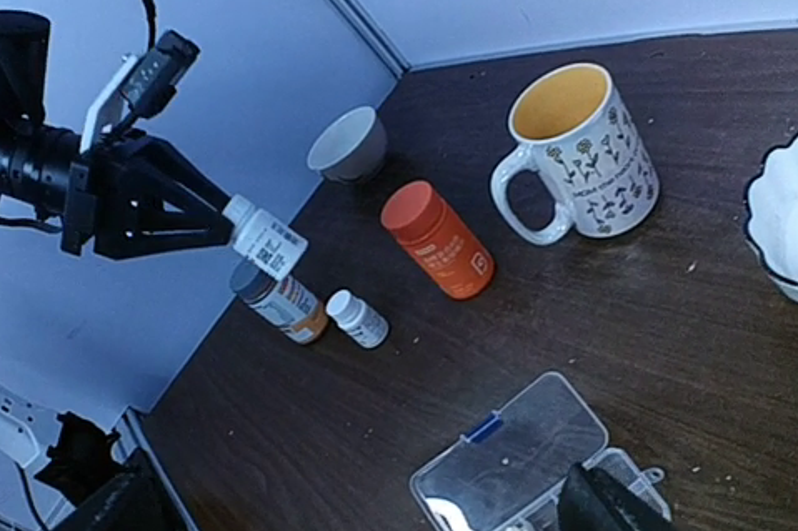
In camera coordinates, the white bottle seen at 350,312 has a depth of 20 inches.
The width of the orange bottle seen at 420,220 is 2 inches.
The scene depth at the orange bottle seen at 420,220 is 18 inches.
Lengthwise, the orange bottle seen at 420,220 comes in at around 5 inches.
